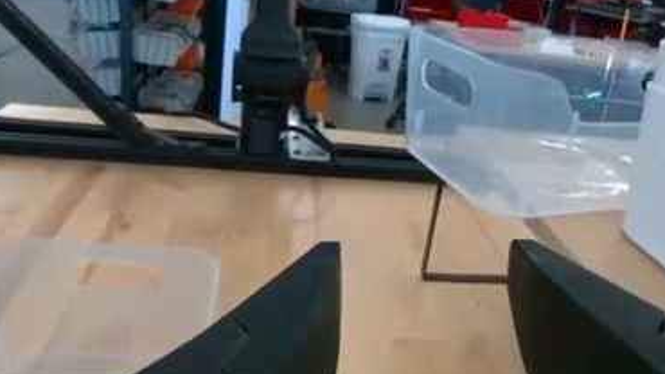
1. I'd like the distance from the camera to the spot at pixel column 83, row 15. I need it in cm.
It's about 252.3 cm away.
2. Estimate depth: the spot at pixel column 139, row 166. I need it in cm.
Looks like 68.5 cm.
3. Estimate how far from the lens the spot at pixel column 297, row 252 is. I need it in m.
Looks like 0.549 m.
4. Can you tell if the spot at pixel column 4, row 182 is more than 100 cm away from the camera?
no
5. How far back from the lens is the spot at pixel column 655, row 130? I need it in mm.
Approximately 269 mm.
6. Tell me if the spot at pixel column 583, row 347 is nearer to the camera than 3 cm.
no
